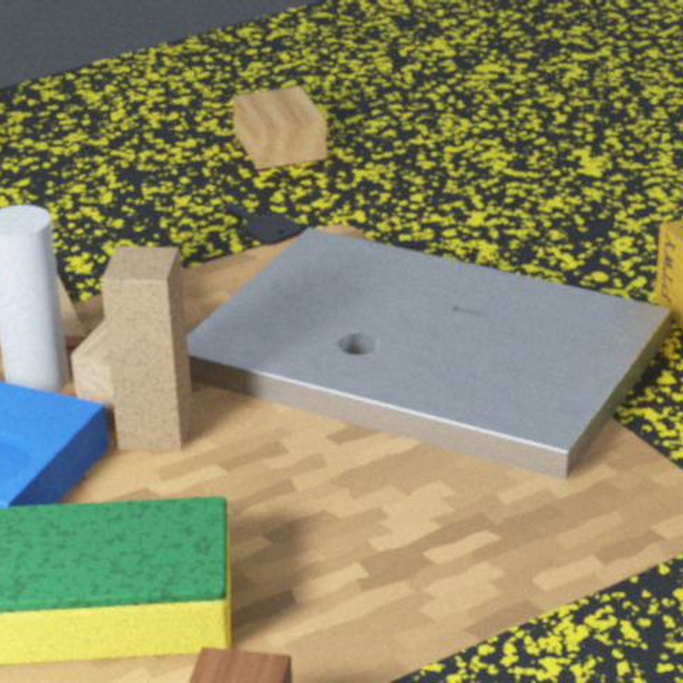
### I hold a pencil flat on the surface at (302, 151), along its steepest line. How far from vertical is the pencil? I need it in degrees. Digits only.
0

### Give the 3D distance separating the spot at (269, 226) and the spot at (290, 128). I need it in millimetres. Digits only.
90

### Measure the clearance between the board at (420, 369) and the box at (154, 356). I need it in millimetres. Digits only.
26

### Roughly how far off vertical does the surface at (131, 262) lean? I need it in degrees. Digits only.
90

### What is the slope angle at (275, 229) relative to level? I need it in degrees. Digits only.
1

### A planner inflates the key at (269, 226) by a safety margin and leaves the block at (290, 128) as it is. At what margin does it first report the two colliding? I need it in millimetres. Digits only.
49

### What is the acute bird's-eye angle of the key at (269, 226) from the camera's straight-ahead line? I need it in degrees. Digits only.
39

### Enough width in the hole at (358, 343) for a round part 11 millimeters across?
Yes.

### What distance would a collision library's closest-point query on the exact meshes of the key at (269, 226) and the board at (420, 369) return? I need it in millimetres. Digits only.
19

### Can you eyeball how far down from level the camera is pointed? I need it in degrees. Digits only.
31

